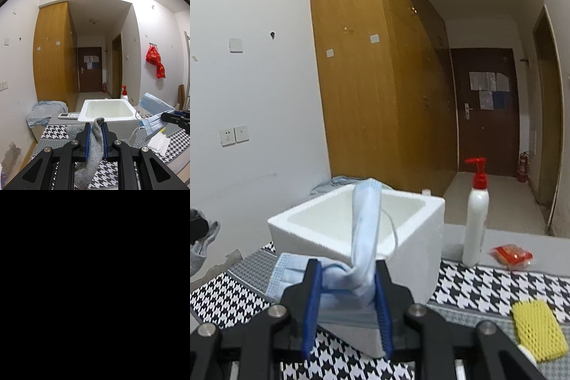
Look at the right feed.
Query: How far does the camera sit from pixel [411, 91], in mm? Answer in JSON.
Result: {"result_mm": 1646}
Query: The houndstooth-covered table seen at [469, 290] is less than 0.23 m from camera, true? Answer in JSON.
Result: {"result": false}
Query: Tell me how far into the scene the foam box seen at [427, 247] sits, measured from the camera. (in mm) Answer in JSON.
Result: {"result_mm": 283}
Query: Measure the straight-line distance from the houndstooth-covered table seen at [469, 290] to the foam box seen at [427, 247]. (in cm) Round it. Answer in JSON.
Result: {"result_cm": 15}
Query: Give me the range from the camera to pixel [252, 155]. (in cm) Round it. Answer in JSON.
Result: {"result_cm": 117}
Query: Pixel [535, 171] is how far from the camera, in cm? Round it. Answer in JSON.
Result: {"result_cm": 262}
